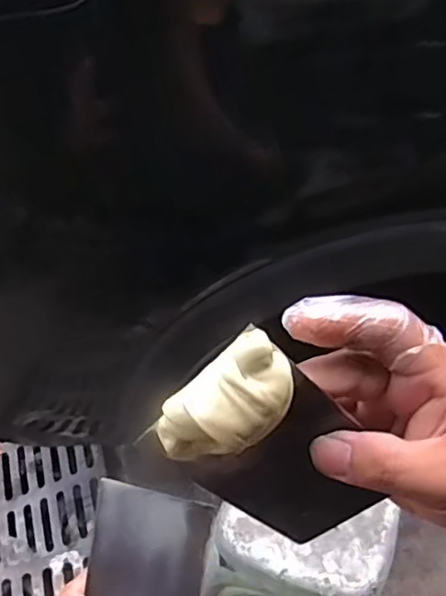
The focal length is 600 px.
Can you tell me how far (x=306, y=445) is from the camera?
0.854 feet

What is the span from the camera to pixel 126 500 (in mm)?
308

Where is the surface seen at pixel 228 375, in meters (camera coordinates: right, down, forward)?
(0.002, 0.030, 0.216)

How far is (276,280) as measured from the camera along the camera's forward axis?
1045mm

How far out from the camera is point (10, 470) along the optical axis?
1688mm

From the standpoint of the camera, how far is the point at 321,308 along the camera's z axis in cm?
24.4

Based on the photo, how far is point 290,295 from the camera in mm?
1039

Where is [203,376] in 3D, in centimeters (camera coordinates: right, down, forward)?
(-0.7, 3.1, 22.1)

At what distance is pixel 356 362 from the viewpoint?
0.259 m

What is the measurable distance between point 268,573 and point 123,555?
702mm

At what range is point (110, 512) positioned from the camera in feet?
0.993

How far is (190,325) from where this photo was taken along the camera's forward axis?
106.8 cm

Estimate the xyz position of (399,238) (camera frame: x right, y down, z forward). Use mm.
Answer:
(278, -81, 987)
